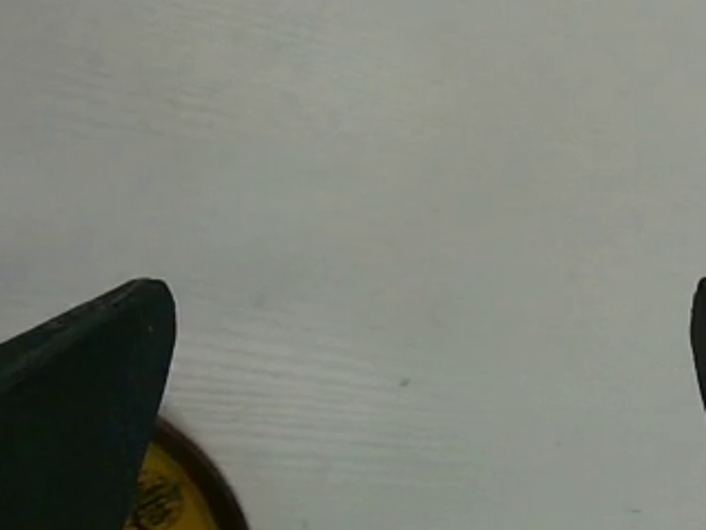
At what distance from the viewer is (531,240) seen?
315mm

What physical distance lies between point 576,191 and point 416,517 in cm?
13.2

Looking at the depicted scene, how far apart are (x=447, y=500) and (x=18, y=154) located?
0.604 ft

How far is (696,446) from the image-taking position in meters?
0.365

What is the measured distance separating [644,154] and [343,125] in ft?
0.423

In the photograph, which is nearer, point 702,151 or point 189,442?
point 189,442

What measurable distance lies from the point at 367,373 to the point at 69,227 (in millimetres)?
105

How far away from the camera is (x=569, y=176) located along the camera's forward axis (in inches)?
12.51

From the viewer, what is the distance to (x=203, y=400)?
0.905 feet

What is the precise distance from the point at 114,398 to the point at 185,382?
0.467ft

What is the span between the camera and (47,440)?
0.112 metres

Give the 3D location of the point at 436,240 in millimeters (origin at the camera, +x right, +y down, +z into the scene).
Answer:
(29, -9, 300)

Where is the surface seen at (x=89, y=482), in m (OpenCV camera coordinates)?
(-0.035, 0.029, 0.125)

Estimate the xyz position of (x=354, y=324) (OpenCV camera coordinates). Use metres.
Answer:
(0.001, 0.020, 0.292)

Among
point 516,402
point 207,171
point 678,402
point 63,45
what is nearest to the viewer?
point 63,45

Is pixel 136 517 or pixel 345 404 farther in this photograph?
pixel 345 404

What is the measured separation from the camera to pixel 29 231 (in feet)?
0.817

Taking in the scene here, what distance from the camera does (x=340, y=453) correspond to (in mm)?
297

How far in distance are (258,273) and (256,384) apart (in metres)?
0.035

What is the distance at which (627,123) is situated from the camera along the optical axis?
32.5 centimetres

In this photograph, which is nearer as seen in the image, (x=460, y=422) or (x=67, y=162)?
(x=67, y=162)

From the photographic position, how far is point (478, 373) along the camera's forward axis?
1.032 feet

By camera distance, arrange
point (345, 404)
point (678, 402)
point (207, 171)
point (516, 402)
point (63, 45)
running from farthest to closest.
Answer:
point (678, 402) > point (516, 402) > point (345, 404) > point (207, 171) > point (63, 45)
